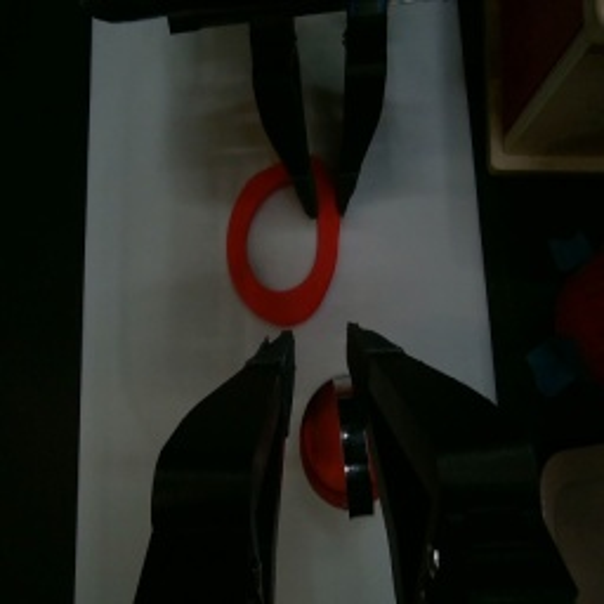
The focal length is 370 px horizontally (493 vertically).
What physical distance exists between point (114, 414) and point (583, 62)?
1.113 feet

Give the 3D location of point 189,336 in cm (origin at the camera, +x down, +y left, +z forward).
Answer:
(1.9, 8.4, 28.1)

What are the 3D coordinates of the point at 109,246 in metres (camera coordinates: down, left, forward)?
(-0.034, 0.154, 0.297)

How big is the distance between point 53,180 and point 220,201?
14.7cm

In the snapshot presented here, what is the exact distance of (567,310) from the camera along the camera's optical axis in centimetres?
24.6

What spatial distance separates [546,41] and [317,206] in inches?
6.31

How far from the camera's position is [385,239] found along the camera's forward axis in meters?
0.281

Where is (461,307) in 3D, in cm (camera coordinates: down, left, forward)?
(0.3, -11.8, 26.9)

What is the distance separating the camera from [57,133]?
316 mm

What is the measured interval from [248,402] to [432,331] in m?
0.208

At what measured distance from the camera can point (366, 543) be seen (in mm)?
250

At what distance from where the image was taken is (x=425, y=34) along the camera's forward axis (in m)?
0.304

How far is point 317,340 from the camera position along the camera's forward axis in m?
0.273

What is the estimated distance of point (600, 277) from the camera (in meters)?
0.221

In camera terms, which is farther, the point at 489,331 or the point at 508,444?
the point at 489,331

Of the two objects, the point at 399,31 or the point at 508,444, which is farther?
the point at 399,31

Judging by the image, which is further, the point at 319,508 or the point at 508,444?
the point at 319,508

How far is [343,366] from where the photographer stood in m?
0.270

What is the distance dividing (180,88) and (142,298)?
13.9 cm

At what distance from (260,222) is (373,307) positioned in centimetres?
10.0

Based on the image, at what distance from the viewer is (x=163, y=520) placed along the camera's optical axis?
0.231ft
